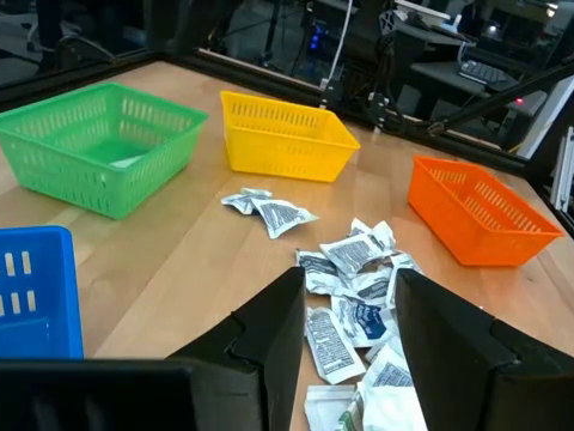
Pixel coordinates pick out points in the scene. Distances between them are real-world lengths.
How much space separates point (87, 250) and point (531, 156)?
2.366 ft

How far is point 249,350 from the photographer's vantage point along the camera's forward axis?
63 mm

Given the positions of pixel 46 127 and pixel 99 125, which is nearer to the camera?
pixel 46 127

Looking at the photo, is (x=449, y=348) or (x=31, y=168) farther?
(x=31, y=168)

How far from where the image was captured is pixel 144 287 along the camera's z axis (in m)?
0.265

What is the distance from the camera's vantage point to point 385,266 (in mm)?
332

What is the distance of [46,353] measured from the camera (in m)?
0.209

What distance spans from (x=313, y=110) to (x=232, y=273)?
28.8 centimetres

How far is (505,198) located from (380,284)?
255 mm

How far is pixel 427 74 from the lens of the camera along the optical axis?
4.310 feet

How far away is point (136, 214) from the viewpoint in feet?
1.075

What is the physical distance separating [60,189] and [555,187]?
699mm

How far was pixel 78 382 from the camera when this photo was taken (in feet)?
0.118

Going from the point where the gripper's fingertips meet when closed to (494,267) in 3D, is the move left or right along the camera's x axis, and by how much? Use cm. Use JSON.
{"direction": "right", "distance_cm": 20.8}

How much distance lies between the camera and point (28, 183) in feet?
1.035

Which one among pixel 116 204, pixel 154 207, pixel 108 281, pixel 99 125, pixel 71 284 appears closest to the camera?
pixel 71 284

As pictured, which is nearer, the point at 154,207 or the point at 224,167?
the point at 154,207

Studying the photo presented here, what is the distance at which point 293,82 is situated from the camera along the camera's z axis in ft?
2.454

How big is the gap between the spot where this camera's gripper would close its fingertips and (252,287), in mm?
189

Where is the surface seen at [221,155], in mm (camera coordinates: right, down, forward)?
(-75, -70, 458)

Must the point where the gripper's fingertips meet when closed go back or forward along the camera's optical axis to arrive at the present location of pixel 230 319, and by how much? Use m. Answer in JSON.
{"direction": "back", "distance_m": 0.034}

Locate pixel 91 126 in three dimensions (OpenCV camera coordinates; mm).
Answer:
(-193, -88, 394)

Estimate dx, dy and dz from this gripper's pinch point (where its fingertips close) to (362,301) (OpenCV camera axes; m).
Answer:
(0.041, 0.044, 0.181)

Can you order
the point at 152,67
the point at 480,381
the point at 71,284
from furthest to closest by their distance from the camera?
the point at 152,67 → the point at 71,284 → the point at 480,381

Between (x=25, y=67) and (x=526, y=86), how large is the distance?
3.255 metres

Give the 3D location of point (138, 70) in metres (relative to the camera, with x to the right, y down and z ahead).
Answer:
(-0.238, -0.233, 0.636)

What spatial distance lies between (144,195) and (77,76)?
0.935ft
